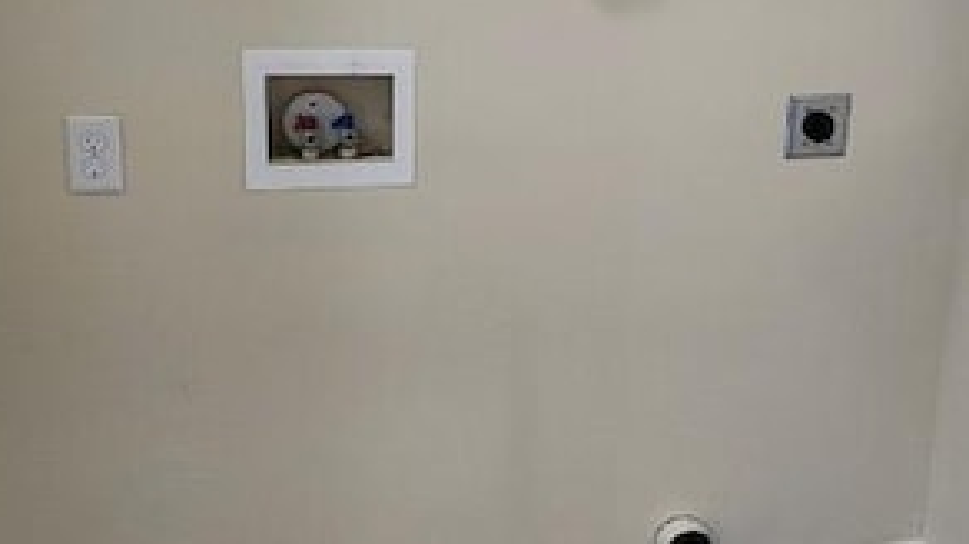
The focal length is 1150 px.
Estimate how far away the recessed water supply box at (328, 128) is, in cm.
185.7
